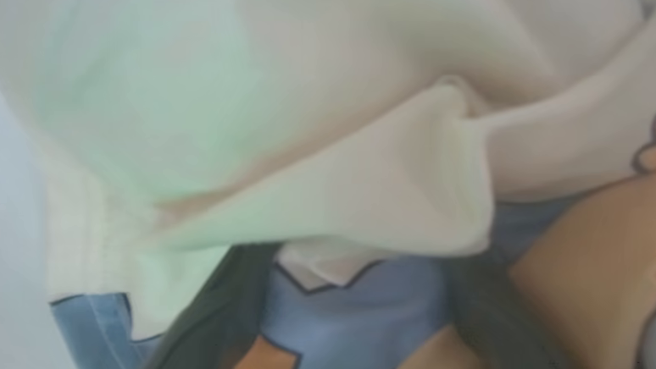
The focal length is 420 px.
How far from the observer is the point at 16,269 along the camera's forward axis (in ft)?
0.41

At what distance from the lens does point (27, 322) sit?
5.06 inches

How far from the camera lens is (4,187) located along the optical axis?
11.6 centimetres

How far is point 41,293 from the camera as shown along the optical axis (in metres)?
0.13
